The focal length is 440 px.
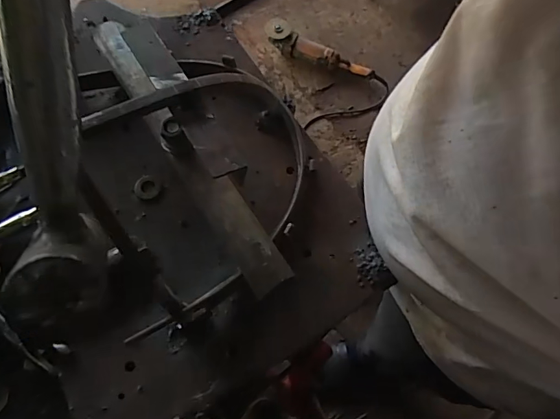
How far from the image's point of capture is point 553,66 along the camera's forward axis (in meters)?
0.187

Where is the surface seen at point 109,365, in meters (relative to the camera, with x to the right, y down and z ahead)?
(-0.130, 0.119, 0.338)

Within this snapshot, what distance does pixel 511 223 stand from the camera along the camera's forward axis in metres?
0.212

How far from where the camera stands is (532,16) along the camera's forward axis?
0.187 metres

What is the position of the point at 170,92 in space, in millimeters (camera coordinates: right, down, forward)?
(-75, -80, 298)

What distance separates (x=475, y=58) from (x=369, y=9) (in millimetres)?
1457

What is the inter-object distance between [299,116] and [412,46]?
48.0cm

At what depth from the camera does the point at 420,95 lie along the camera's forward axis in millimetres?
244

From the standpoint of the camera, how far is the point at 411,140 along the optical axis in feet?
0.814

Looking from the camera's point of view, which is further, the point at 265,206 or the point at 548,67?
the point at 265,206

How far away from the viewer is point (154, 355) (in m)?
0.341

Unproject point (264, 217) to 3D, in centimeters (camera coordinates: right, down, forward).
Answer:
(-1.3, 0.7, 38.1)

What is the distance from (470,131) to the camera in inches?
8.96

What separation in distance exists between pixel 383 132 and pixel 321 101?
3.645ft

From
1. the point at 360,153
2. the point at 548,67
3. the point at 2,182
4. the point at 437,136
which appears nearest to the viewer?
the point at 548,67

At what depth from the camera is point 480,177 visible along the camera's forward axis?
0.222 meters

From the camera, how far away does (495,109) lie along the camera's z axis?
0.709 ft

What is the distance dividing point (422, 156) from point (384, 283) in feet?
0.472

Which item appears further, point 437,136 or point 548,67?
point 437,136

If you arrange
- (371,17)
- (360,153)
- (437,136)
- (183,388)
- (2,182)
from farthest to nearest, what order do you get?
(371,17) → (360,153) → (2,182) → (183,388) → (437,136)

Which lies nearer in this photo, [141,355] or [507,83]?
[507,83]

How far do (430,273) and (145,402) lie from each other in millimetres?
226

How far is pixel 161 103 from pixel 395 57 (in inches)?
51.44
